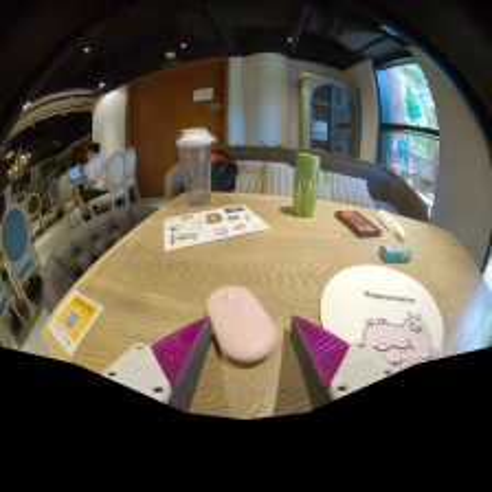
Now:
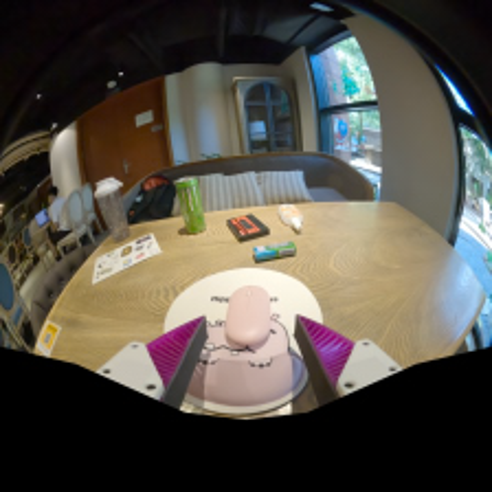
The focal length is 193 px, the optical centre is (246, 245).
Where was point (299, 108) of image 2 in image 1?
[361, 118]
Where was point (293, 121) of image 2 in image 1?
[354, 129]
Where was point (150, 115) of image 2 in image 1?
[210, 92]
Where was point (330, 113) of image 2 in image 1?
[391, 130]
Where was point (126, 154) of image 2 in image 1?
[178, 126]
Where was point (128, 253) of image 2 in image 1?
[217, 221]
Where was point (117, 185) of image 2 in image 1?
[209, 139]
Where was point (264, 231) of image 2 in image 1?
[378, 232]
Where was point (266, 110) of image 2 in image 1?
[331, 113]
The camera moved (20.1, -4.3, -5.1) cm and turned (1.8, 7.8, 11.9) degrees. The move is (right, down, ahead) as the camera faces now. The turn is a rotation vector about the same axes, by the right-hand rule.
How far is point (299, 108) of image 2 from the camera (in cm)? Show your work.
Same point in image 1: (361, 118)
Lens distortion: too large to triangulate
Estimated depth ~ 212.9 cm
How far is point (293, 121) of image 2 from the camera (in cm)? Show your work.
Same point in image 1: (354, 129)
Lens distortion: too large to triangulate
Estimated depth ~ 231.6 cm
